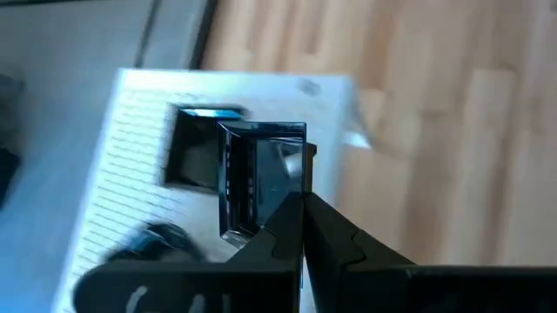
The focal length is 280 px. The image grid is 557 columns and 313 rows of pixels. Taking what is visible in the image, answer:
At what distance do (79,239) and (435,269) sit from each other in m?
0.313

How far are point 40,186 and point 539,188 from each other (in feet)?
8.444

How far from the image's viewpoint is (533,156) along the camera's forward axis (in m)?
0.264

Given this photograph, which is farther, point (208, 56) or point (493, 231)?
point (208, 56)

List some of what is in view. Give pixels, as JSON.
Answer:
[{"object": "small square black plate", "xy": [257, 183]}]

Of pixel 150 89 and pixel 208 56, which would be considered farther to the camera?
pixel 208 56

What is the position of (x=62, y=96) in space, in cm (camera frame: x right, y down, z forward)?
(-160.9, -46.3, 205.6)

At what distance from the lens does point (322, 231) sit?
0.075 metres

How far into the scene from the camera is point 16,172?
2.096 meters

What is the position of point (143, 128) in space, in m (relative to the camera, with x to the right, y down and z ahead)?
(-0.123, -0.027, 0.252)

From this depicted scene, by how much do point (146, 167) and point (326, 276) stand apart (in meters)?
0.215

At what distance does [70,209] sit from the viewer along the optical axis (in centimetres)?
179.8

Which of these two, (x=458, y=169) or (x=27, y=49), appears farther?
(x=27, y=49)

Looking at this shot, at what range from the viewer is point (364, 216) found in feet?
1.027

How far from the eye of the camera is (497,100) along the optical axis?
0.283 meters

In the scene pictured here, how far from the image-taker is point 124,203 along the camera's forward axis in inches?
9.71

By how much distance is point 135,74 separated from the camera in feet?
0.880

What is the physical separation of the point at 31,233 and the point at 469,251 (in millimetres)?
2525
